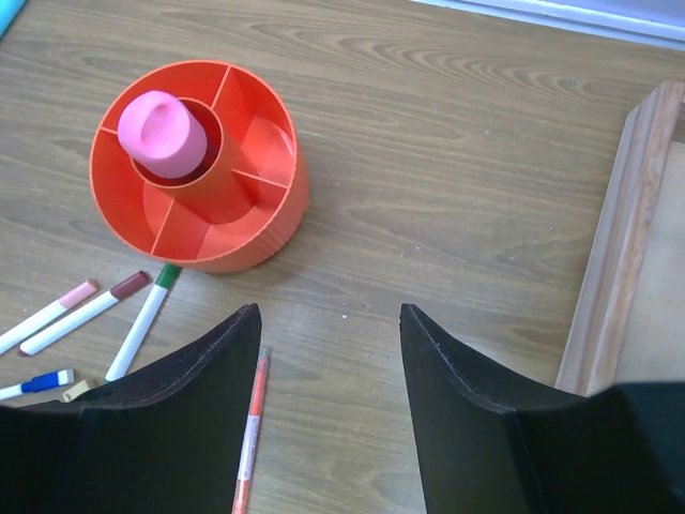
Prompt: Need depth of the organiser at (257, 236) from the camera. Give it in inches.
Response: roughly 11.1in

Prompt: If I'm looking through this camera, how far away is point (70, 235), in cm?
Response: roughly 38.5cm

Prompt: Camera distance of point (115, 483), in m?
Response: roughly 0.060m

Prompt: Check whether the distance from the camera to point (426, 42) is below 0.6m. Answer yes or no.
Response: yes

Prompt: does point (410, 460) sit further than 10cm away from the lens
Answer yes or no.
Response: yes

